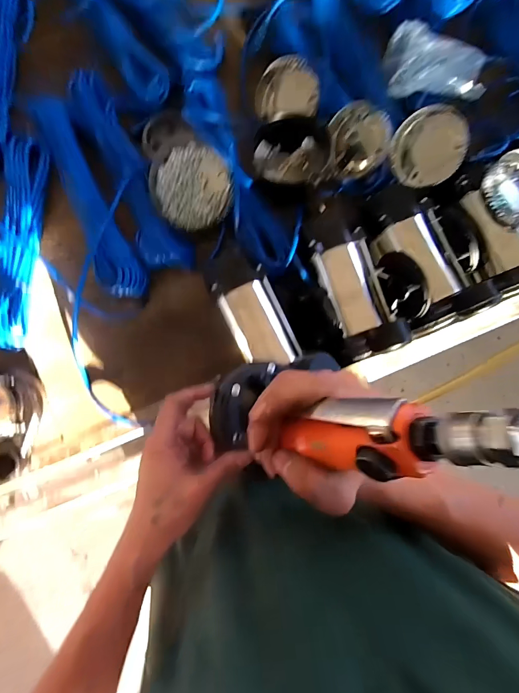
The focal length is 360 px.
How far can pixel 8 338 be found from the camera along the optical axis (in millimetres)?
577

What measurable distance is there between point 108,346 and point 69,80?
0.450m

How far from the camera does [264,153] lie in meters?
0.587

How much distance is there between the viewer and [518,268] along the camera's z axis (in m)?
0.544

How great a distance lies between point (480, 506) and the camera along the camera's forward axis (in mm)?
297

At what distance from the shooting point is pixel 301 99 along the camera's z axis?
24.05 inches

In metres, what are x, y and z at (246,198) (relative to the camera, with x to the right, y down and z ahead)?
(-0.021, -0.242, 0.591)

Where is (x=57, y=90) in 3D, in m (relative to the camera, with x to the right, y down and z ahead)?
(-0.340, -0.430, 0.604)

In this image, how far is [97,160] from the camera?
60.6 centimetres

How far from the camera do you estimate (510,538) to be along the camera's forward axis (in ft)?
0.955

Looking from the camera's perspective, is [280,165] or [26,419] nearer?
[26,419]

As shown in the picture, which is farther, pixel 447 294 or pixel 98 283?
pixel 98 283

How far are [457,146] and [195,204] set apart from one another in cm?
41.0

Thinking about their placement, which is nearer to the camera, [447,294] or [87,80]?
[447,294]

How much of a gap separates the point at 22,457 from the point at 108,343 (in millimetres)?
214

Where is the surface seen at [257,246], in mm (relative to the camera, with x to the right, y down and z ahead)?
(-3, -164, 592)

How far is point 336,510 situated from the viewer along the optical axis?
0.729 ft

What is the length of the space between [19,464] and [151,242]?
0.401 metres

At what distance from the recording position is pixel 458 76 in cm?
58.3

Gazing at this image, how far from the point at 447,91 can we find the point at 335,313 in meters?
0.419

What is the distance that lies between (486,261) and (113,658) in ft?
2.228
